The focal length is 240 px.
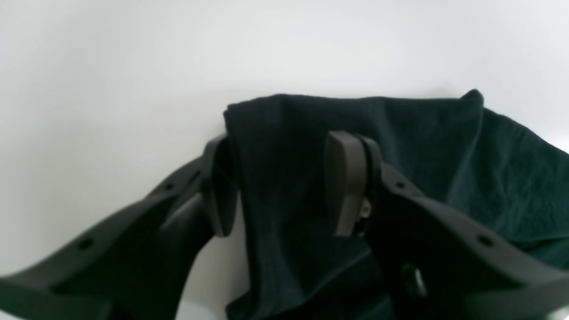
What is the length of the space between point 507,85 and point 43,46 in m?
0.279

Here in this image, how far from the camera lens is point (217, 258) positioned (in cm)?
12.6

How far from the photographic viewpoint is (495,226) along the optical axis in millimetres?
149

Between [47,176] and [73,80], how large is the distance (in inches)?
1.71

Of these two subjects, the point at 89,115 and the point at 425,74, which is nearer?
the point at 89,115

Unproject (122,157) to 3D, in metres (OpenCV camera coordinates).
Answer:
(-0.077, -0.002, 0.111)

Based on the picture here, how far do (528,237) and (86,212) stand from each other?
0.848 feet

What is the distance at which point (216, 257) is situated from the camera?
126 mm

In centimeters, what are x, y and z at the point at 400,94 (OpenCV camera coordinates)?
(6.7, -4.1, 14.6)

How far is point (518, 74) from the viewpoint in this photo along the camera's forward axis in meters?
0.181

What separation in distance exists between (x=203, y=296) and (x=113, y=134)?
3.59 inches

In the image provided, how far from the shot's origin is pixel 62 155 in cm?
10.4

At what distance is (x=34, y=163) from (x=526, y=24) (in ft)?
1.053

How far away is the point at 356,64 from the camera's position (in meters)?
0.140

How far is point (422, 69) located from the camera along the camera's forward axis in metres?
0.152

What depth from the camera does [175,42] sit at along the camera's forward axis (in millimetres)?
115

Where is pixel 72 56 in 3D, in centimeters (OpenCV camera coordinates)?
(-9.4, -4.6, 10.3)

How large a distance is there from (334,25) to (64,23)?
0.419 ft

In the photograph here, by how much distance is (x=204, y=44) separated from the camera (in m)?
0.118

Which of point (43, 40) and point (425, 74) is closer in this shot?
point (43, 40)

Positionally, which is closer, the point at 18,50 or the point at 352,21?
the point at 18,50
